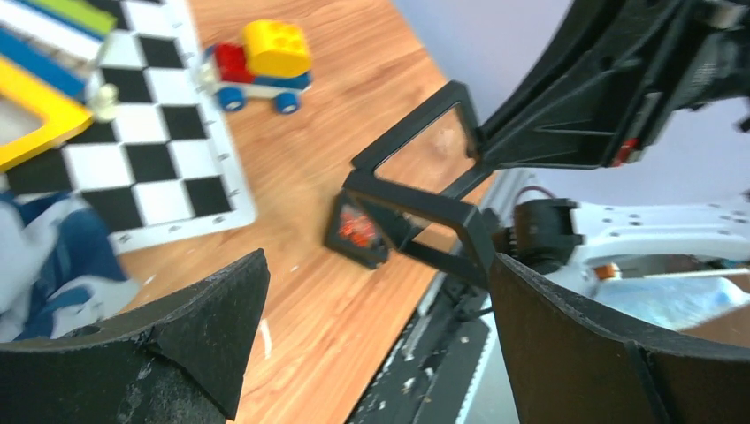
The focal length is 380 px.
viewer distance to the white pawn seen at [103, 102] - 298 mm
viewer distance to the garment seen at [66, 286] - 219 mm
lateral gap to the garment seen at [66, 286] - left: 182 mm
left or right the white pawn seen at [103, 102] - left
